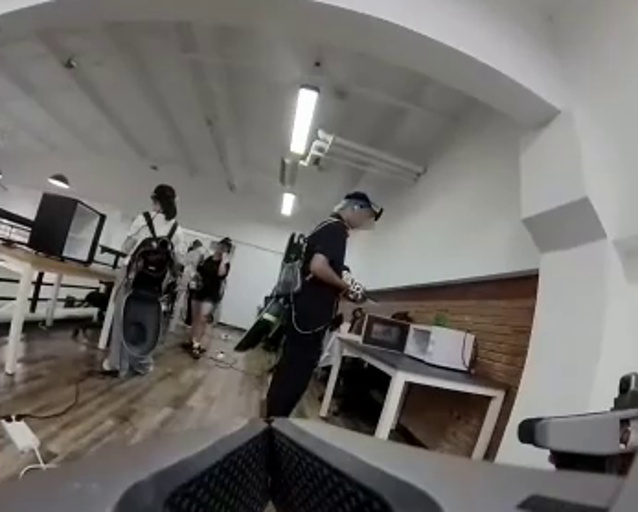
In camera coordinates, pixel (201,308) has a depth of 324 centimetres.
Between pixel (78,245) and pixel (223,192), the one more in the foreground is pixel (78,245).
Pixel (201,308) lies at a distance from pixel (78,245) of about 174 centimetres.
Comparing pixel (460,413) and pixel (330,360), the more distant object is pixel (330,360).
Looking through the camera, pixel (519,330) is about 159 centimetres away.
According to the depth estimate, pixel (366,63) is 251 centimetres from the camera.
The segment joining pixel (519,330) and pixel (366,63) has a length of 263 centimetres.
